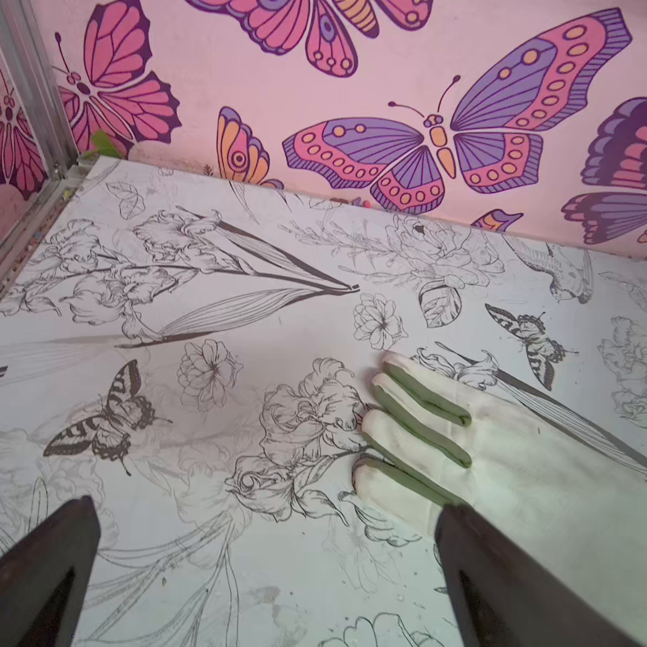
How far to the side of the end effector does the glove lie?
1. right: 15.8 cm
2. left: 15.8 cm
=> 1
